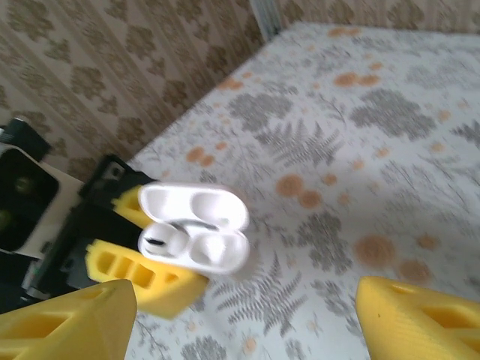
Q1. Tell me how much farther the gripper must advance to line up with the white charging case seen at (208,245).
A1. 0.046 meters

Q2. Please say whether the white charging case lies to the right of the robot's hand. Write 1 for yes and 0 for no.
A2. 0

